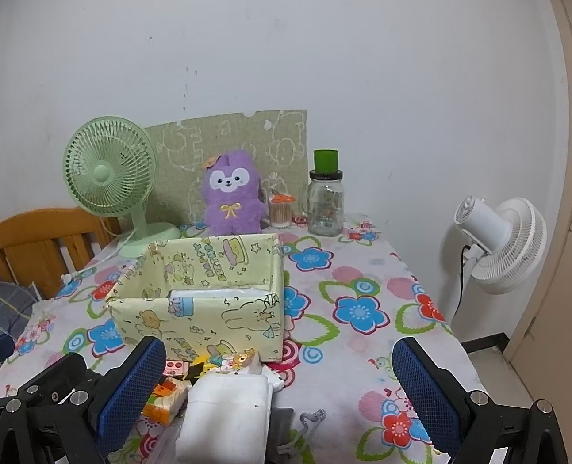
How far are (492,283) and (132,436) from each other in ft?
2.581

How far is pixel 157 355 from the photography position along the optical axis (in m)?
0.092

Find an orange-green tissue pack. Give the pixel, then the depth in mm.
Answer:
[164, 401], 201 mm

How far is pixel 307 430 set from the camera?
0.673ft

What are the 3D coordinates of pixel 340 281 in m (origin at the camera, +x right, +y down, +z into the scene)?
(0.091, 0.080, 0.438)

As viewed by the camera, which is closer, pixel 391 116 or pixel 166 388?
pixel 166 388

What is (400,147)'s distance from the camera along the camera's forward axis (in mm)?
666

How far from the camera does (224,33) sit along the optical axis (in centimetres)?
53.5

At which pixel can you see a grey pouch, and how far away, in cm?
(281, 427), 18.4 cm

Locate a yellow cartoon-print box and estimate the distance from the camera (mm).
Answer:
(210, 312), 248 mm

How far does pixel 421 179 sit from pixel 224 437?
2.488 ft

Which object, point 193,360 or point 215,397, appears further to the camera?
point 193,360

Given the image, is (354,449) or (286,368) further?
(286,368)

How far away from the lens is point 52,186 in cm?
64.1

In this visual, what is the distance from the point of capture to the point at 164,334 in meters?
0.258

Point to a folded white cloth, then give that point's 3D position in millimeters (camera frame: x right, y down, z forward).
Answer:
(228, 418), at (-43, 140, 168)

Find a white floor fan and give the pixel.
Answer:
[498, 241]

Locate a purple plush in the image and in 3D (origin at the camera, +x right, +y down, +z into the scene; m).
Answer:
(232,199), at (-0.115, -0.071, 0.583)

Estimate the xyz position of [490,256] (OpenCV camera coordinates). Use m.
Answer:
(0.551, 0.049, 0.579)

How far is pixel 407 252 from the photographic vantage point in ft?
2.577

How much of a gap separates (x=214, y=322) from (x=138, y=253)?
1.338 feet

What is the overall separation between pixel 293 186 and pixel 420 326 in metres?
0.477

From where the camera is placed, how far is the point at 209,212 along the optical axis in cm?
59.2
